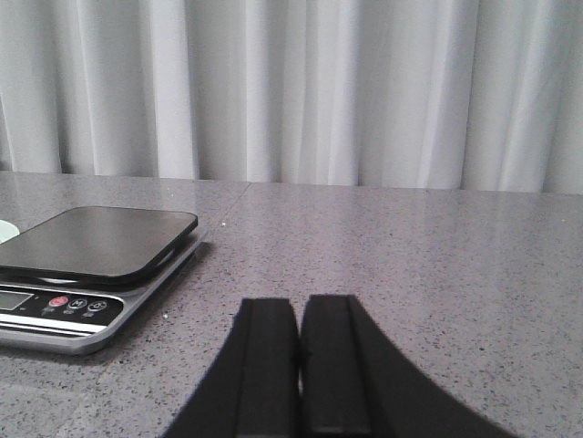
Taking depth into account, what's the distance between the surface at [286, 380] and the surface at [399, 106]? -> Around 26.6 in.
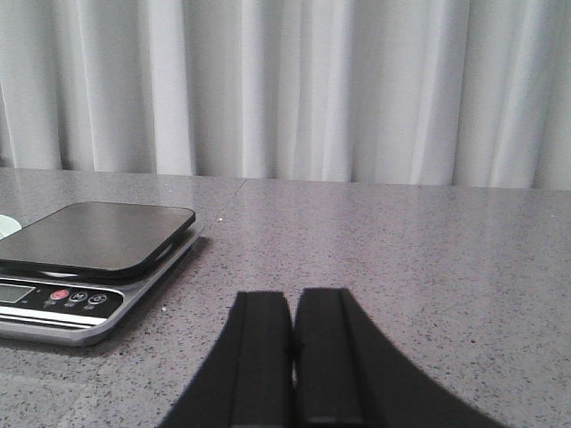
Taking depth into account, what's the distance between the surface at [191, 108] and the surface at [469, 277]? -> Around 19.6 in.
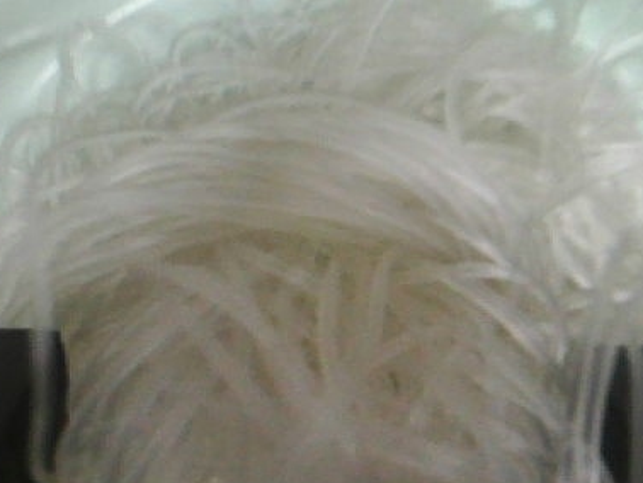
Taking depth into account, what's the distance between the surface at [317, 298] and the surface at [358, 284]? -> Around 0.2 in.
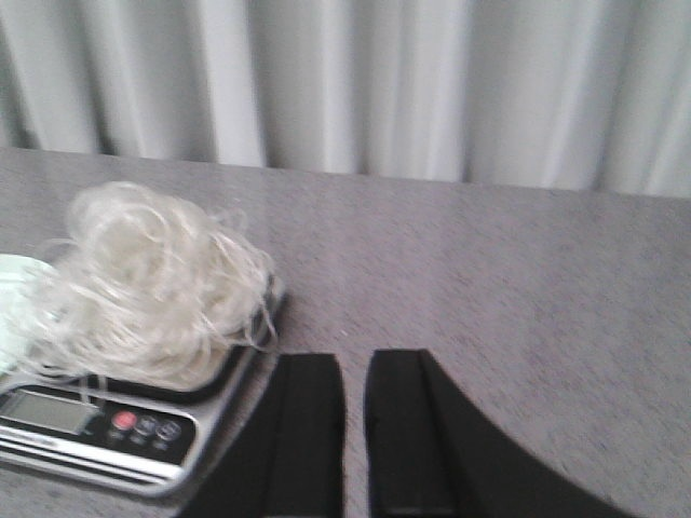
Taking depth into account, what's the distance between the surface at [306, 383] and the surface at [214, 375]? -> Around 10.7 in.
